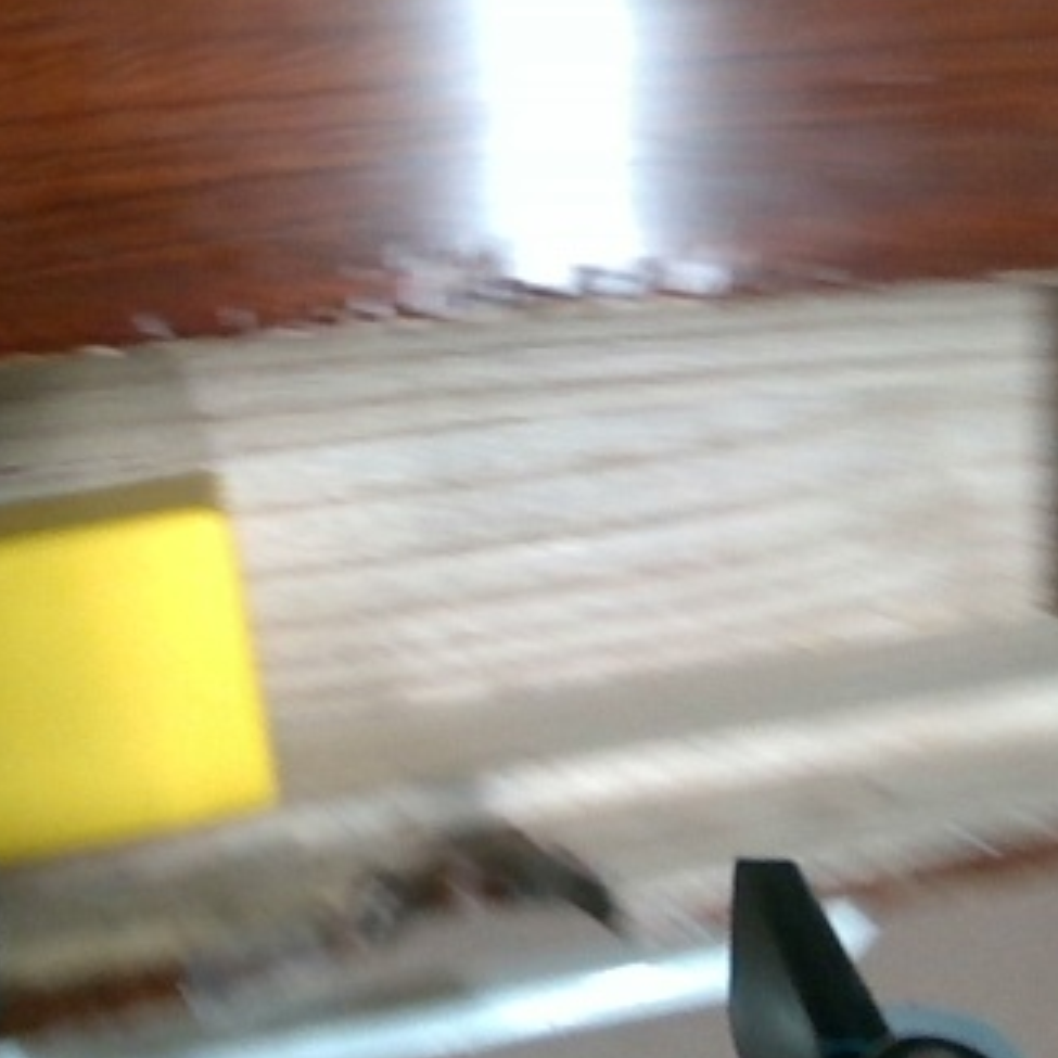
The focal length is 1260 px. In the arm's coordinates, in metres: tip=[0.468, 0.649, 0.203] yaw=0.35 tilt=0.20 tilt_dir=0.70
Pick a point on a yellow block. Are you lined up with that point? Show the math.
Yellow block: at (76, 623)
Where the gripper would land: (327, 746)
Gap right in the image ≈ -0.040 m
Gap up in the image ≈ 0.030 m
Image right, in the arm's axes = (cos(yaw), sin(yaw)) = (cos(0.35), sin(0.35)) = (0.939, 0.343)
Image up, in the arm's axes = (-sin(yaw), cos(yaw)) = (-0.343, 0.939)
Move = gap right × image right + gap up × image up = -0.040 × (0.939, 0.343) + 0.030 × (-0.343, 0.939) = (-0.048, 0.014) m
Target = tip + move = (0.468, 0.649) + (-0.048, 0.014) = (0.420, 0.663) m
Length of the move = √((-0.048)² + 0.014²) = 0.050 m
Lined up (within 0.02 m)? 0.050 ≥ 0.02, so no
